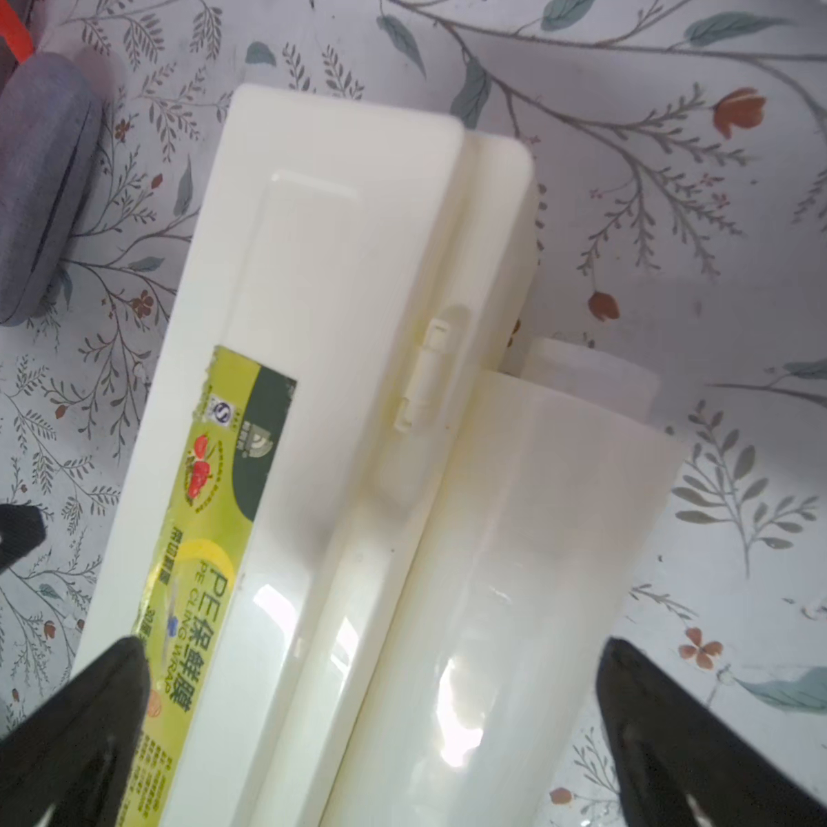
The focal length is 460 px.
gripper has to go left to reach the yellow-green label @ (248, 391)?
yes
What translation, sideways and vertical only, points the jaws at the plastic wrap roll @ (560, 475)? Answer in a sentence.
In the wrist camera view, aligning the jaws with the plastic wrap roll @ (560, 475) takes a move of 50 mm to the right and 15 mm up.
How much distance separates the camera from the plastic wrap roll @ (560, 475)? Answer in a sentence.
The range from the camera to the plastic wrap roll @ (560, 475) is 127 mm.
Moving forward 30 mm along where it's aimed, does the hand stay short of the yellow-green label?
yes
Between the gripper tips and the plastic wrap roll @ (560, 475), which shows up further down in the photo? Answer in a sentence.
In the photo, the gripper tips appear further down.
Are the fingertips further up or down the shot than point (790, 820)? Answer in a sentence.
The fingertips are further up in the shot.
